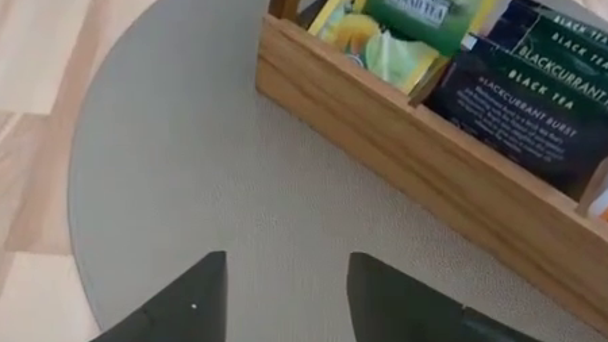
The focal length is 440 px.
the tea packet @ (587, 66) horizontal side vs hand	right
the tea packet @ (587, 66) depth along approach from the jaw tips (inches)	3.6
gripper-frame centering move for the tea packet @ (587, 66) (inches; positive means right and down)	[5.0, -1.7]
